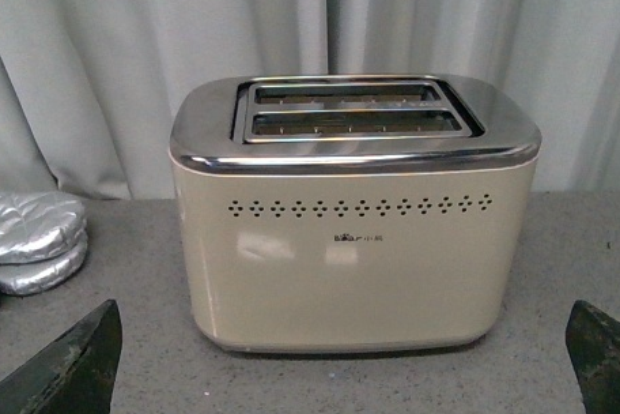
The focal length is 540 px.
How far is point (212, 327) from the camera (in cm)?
40.9
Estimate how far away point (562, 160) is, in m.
0.626
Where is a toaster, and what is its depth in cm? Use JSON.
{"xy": [354, 221], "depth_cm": 35.1}
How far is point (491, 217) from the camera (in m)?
0.360
